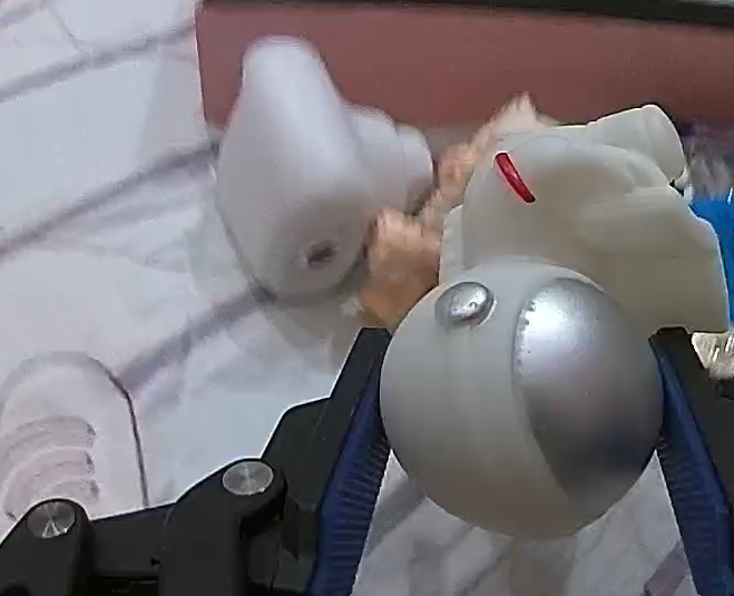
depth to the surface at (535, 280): 9.3 cm
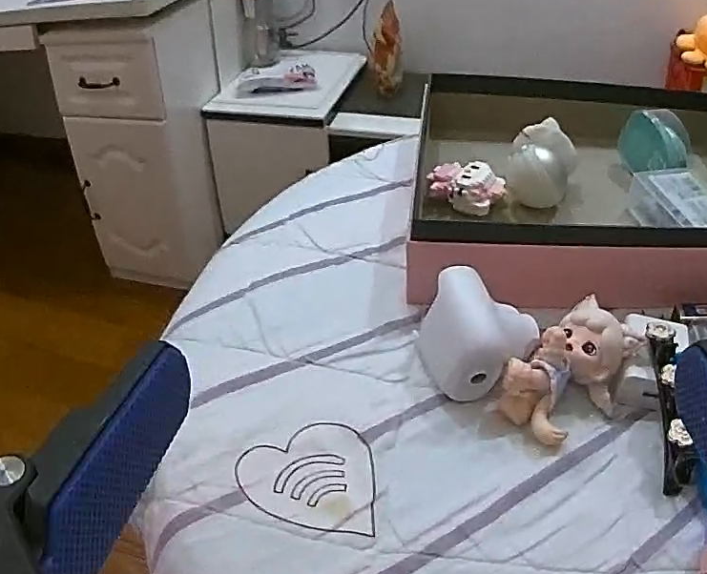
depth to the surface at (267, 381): 31.2 cm
